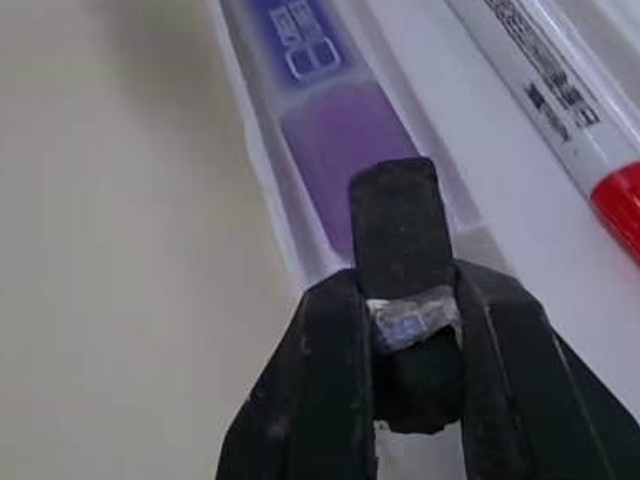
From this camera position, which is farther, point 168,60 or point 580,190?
point 168,60

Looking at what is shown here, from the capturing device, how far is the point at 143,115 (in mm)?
186

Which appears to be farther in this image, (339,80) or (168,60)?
(168,60)

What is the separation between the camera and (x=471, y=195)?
155 millimetres

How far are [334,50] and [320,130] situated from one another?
0.024 metres

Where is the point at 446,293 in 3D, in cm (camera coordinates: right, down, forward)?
(1.7, 0.7, 8.7)

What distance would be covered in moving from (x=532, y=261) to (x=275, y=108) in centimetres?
7.1

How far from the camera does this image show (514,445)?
0.063 metres

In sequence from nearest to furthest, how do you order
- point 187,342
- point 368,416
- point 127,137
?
point 368,416, point 187,342, point 127,137

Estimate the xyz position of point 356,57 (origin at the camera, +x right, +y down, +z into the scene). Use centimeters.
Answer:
(0.9, -4.5, 15.9)

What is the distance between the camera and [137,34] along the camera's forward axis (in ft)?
0.665

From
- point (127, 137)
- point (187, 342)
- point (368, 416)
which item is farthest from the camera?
point (127, 137)

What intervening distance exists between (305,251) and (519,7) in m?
0.087

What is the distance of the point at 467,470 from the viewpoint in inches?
3.02

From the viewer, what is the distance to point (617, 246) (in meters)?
0.143

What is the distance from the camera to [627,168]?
138mm

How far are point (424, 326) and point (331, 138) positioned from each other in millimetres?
73

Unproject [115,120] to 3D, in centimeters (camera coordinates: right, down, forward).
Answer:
(-5.8, -3.4, 18.7)

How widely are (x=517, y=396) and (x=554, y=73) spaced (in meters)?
0.113

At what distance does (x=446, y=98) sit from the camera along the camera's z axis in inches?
6.64

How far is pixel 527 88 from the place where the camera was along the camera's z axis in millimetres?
159

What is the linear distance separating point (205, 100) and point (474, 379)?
13.2cm

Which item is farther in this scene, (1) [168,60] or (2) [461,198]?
(1) [168,60]
